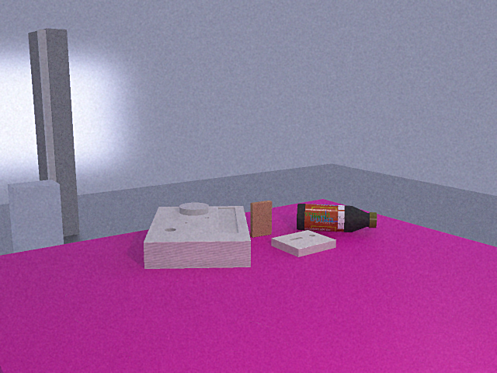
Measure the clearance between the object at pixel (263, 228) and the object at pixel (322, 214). around 49 mm
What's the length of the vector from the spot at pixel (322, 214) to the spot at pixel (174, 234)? around 295 mm
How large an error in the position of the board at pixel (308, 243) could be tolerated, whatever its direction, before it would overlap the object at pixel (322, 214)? around 24 mm
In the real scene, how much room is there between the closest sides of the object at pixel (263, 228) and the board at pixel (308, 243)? around 51 mm
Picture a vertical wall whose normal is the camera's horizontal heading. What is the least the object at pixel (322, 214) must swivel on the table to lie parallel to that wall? around 9 deg
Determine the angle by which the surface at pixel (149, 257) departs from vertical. around 0 deg
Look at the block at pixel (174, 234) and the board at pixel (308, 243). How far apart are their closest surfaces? around 43 mm
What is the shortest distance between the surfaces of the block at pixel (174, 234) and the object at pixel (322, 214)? around 98 mm
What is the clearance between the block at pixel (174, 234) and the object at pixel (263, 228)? around 10 mm
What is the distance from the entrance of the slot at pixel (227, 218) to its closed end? around 4 mm
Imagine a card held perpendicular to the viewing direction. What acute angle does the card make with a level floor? around 78 deg
